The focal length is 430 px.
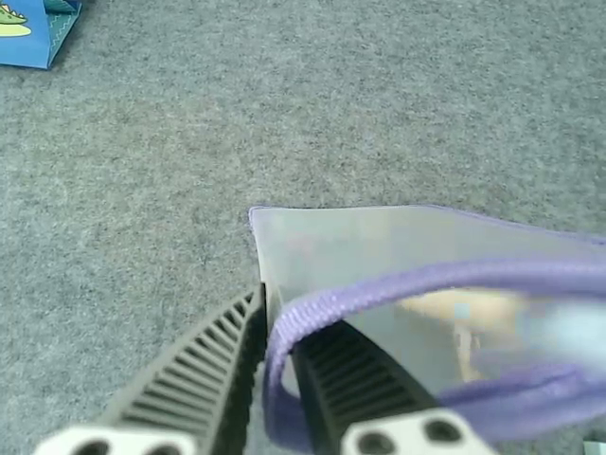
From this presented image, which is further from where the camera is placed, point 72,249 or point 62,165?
point 62,165

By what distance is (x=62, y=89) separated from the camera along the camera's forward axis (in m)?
0.35

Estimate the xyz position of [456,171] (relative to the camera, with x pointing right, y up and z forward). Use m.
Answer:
(0.118, 0.043, 0.323)

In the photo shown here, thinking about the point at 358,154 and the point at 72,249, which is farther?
the point at 358,154

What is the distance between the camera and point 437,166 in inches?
12.78

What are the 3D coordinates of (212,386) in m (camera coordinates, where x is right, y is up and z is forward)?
(-0.019, -0.034, 0.091)

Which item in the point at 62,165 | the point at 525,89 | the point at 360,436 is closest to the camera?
the point at 360,436

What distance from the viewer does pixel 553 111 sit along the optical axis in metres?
0.35

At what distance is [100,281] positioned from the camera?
28.3 cm

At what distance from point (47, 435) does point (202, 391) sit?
21.6 centimetres

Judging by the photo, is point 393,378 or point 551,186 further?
point 551,186

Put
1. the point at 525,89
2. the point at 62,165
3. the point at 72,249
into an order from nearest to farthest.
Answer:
1. the point at 72,249
2. the point at 62,165
3. the point at 525,89

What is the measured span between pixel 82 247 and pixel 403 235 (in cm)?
21.9

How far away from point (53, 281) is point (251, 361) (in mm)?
228

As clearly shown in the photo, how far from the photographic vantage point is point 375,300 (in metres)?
0.11

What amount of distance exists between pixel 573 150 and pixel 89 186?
1.202 feet

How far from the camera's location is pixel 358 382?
0.09 m

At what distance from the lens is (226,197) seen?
0.31 metres

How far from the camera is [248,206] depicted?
12.11 inches

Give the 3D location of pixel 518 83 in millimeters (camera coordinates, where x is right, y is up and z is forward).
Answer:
(182, 120, 359)

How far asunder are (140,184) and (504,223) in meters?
0.26

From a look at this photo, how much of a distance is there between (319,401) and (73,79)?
0.36 m

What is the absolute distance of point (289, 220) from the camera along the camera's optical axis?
0.30 m
